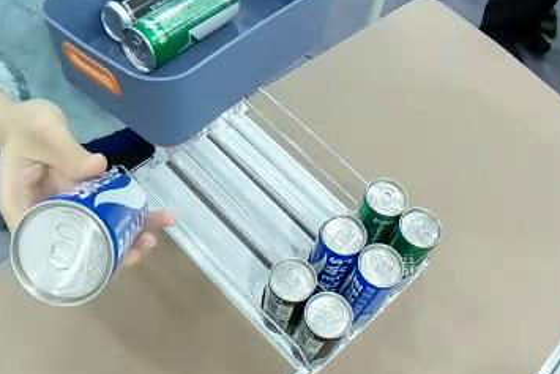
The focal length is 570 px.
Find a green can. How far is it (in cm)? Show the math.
Location: (385, 198)
Endpoints: (363, 202), (398, 221)
Apparent size = √((398 − 363)² + (221 − 202)²) = 40 px
True size ≈ 4.5 cm
Distance from the camera = focal length × true size / apparent size = 570 × 4.5 / 40 = 64.1 cm
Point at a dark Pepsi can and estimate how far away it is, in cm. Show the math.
Location: (379, 272)
Endpoints: (355, 270), (388, 295)
Apparent size = √((388 − 355)² + (295 − 270)²) = 41 px
True size ≈ 4.5 cm
Distance from the camera = focal length × true size / apparent size = 570 × 4.5 / 41 = 62.6 cm
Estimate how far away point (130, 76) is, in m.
0.491
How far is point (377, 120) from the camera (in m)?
0.871
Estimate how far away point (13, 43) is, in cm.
62.7
